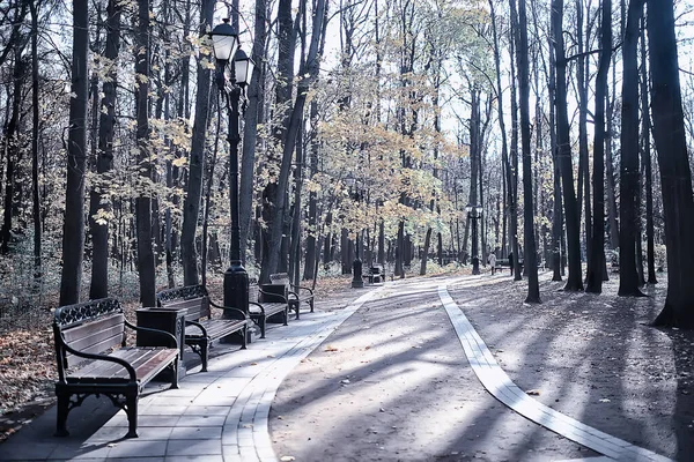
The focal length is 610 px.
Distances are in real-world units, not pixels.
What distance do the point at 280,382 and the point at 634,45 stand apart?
43.0 feet

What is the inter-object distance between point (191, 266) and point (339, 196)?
1078 cm

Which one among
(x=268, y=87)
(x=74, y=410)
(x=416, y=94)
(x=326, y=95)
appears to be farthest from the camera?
(x=268, y=87)

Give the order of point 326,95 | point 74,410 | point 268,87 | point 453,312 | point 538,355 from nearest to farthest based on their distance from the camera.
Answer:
point 74,410 → point 538,355 → point 453,312 → point 326,95 → point 268,87

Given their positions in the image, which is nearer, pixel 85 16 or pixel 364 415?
pixel 364 415

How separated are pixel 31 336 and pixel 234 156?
4608 millimetres

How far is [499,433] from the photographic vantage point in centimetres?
518

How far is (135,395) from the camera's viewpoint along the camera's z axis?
16.2ft

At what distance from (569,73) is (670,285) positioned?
64.5 ft

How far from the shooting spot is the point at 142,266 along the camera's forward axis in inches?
501

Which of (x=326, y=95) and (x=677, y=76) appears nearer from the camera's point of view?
(x=677, y=76)

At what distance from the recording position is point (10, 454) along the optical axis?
4.39 metres

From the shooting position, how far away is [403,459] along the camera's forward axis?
4.54m

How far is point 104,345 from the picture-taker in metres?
5.99

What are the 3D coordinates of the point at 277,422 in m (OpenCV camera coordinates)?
(-0.63, 1.74, 5.53)

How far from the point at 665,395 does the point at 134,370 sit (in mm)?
5279

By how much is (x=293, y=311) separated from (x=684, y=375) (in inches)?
404

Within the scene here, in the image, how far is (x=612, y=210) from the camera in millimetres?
29641

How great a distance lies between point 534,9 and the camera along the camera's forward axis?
23266 mm

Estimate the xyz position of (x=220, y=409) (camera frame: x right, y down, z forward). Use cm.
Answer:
(-121, 171, 584)

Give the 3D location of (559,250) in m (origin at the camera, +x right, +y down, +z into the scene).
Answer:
(8.46, 0.76, 24.30)

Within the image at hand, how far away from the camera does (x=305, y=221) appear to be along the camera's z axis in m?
29.2

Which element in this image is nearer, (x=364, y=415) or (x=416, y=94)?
(x=364, y=415)
